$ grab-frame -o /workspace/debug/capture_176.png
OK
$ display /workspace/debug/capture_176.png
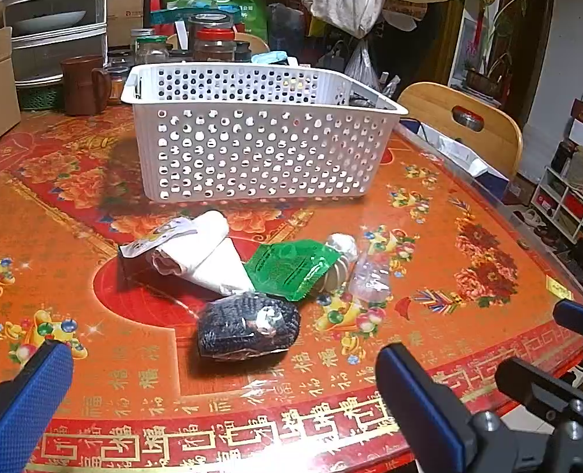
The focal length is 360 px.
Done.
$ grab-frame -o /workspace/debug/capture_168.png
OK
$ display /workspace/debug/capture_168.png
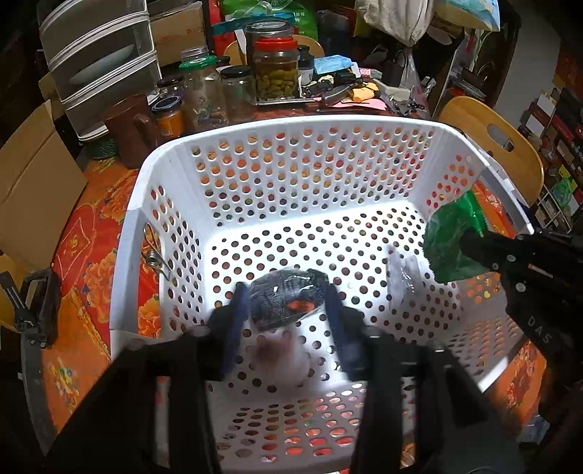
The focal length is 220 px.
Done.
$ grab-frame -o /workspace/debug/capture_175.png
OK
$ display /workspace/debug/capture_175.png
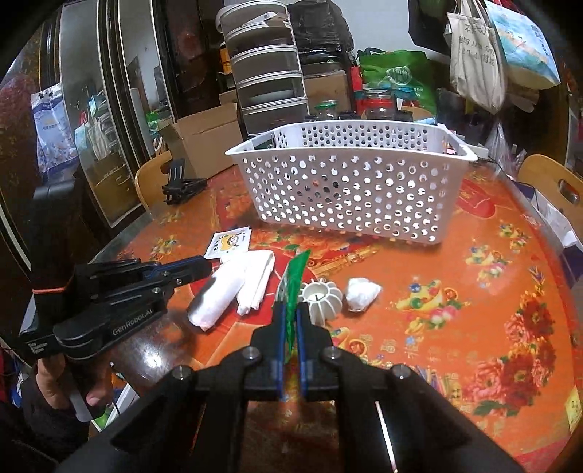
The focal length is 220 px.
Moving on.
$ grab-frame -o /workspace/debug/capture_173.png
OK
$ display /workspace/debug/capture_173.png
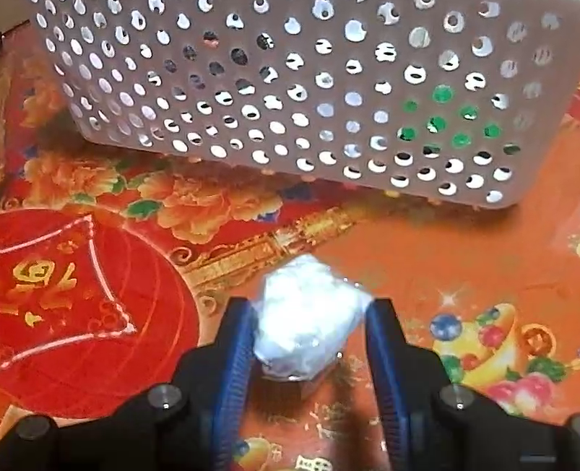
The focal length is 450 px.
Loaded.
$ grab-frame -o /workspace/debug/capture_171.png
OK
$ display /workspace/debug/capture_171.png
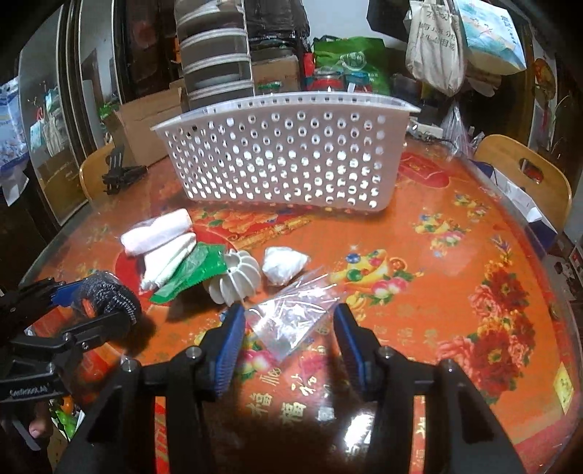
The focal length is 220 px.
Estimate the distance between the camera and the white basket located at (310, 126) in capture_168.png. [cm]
Maybe 16.9 centimetres.
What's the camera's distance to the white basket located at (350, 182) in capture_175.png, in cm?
Depth: 22.1 centimetres.
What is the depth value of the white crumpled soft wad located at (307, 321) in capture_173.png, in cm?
Roughly 11.5 centimetres.
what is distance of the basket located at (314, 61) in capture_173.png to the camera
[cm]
The depth is 16.0 centimetres.
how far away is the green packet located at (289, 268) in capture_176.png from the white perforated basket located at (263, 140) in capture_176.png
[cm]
It's about 13.1 centimetres.
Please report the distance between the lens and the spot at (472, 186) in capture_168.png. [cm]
That's 16.9 centimetres.
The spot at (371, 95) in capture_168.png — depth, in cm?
It's 41.3 centimetres away.
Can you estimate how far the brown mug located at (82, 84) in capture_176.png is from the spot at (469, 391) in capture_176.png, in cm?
Around 72.1 centimetres, point to point.
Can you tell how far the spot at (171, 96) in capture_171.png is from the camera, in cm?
The depth is 47.2 centimetres.
